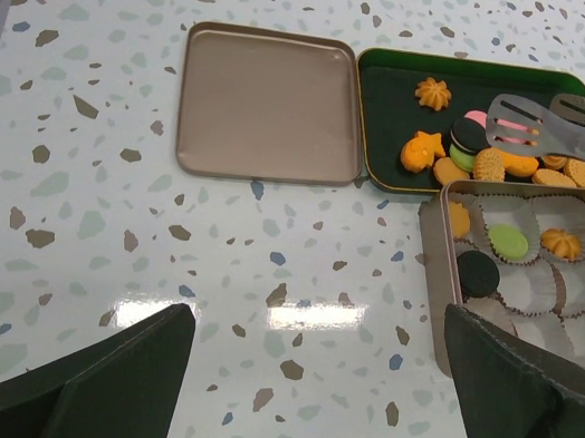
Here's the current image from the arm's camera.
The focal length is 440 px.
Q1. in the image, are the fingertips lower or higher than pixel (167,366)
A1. higher

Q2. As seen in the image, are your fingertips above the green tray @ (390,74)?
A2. no

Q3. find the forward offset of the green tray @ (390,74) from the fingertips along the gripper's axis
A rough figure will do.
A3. roughly 41 cm

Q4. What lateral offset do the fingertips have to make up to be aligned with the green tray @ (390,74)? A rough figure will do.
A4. right: 7 cm

